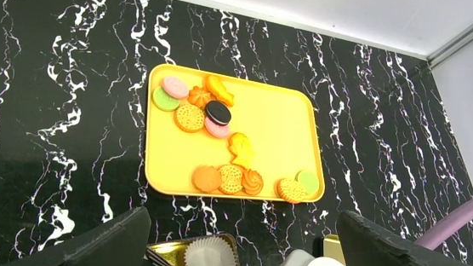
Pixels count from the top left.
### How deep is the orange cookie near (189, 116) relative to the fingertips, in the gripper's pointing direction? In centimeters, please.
32.7

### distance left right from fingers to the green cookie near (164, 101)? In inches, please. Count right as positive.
-5.1

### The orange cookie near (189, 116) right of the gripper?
no

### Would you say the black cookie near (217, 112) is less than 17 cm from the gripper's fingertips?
no

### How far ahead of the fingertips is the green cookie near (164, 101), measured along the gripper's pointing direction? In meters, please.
0.340

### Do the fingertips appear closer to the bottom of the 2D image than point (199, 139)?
yes

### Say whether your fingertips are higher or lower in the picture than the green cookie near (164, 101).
lower

